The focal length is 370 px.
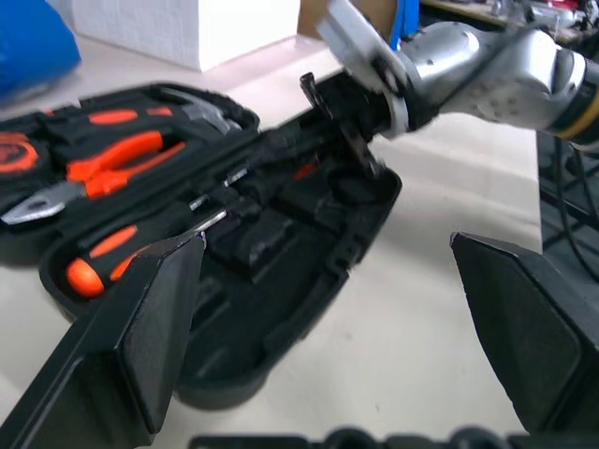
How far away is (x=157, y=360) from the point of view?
0.071 metres

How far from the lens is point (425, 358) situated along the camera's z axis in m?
0.208

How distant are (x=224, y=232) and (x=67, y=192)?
4.00 inches

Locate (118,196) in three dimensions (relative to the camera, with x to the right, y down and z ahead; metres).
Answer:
(-0.116, -0.019, 0.237)

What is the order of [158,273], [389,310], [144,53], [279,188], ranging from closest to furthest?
[158,273], [389,310], [279,188], [144,53]

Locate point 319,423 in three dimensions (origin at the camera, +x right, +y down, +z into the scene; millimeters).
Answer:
(10, 93, 171)

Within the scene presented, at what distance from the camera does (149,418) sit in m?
0.068

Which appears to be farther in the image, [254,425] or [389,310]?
[389,310]

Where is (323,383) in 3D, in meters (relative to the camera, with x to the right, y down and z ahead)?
(0.013, 0.081, 0.187)

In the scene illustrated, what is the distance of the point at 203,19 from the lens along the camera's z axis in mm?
470

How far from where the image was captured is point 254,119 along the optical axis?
352 mm

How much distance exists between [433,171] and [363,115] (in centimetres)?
14.7

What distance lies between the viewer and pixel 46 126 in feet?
0.932

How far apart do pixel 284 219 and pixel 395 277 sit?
0.087 meters

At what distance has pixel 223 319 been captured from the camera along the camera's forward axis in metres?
0.197

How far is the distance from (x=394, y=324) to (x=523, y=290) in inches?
6.21

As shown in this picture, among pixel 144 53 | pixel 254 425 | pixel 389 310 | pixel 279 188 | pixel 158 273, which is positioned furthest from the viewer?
pixel 144 53

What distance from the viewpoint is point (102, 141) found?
0.927ft

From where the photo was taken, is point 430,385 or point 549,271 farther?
point 430,385

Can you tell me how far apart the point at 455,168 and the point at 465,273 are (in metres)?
0.336

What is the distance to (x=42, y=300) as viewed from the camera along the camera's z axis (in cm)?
19.4

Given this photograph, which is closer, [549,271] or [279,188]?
[549,271]

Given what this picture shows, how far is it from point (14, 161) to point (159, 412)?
24.7 centimetres
